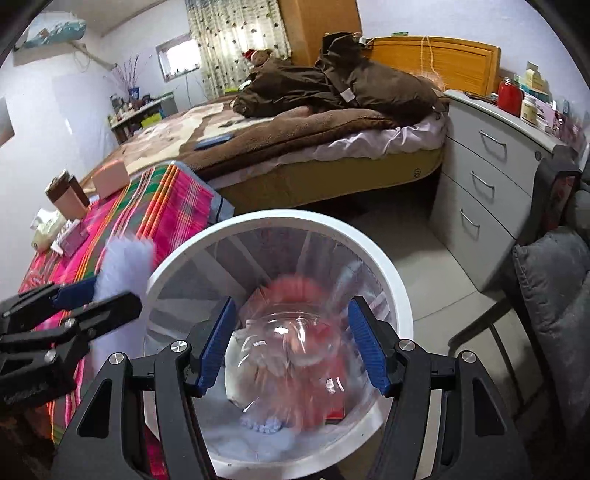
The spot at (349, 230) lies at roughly 8 in from the camera.
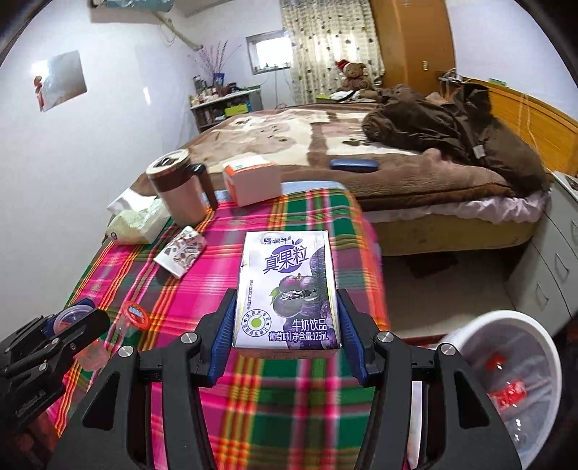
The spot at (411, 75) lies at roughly 47 in from the camera.
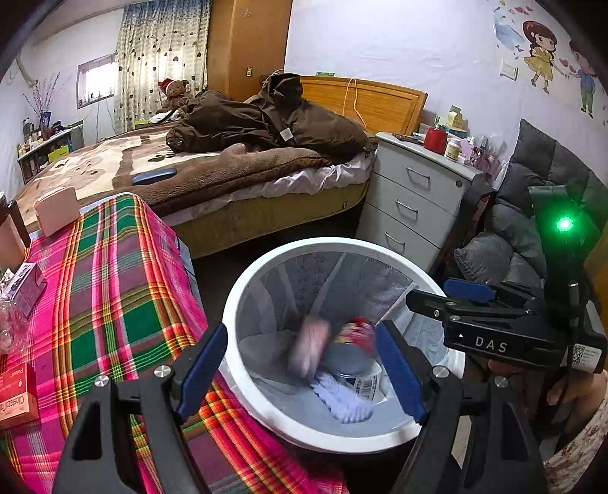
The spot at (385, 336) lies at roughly 4 in from the camera.
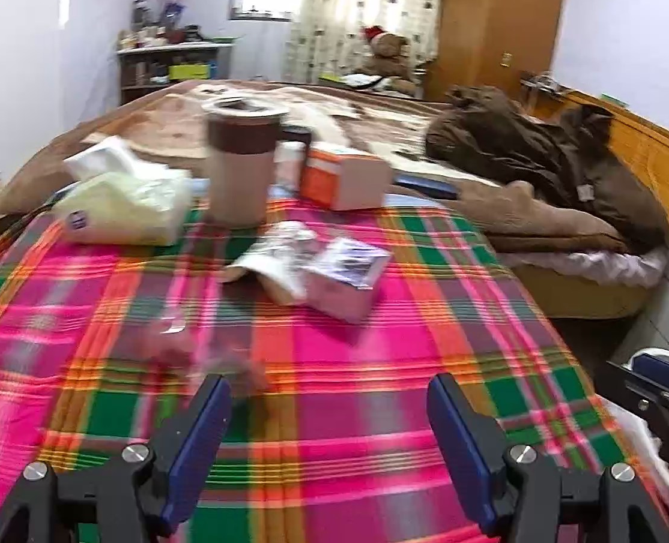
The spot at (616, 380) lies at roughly 5 in from the camera.
